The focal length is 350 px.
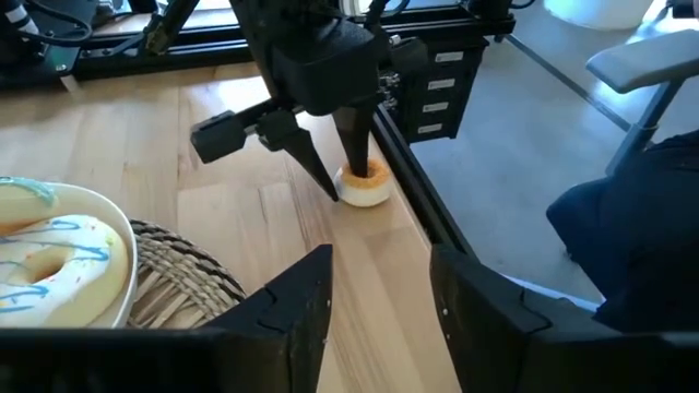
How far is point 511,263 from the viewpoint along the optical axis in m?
1.229

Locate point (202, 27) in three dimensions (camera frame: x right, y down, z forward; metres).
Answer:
(-0.200, -0.230, 0.468)

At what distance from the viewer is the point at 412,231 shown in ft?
0.941

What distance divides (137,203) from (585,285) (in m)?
1.343

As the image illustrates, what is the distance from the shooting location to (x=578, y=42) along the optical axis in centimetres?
256.9

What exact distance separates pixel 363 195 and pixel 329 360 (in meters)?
0.131

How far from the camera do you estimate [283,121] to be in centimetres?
24.8

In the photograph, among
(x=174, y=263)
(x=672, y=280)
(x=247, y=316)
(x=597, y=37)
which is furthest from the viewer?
(x=597, y=37)

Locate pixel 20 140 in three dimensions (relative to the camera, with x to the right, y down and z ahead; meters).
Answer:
(-0.326, -0.059, 0.343)

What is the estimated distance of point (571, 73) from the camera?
7.325 feet

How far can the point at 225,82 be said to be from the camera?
430mm

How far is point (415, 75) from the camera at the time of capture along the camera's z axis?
54.5 cm

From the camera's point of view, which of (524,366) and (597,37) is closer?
(524,366)

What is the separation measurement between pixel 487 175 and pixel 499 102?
0.642m

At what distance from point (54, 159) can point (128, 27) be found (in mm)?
243

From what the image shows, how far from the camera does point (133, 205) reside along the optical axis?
0.292m

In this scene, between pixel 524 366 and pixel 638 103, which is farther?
pixel 638 103

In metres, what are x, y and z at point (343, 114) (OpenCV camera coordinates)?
(-0.007, -0.068, 0.281)

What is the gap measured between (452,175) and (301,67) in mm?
1410

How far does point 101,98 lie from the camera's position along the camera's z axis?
1.297 feet

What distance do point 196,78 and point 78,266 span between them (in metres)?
0.296

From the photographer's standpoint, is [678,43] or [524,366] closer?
[524,366]

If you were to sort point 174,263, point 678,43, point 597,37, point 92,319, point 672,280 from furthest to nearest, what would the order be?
point 597,37
point 678,43
point 672,280
point 174,263
point 92,319
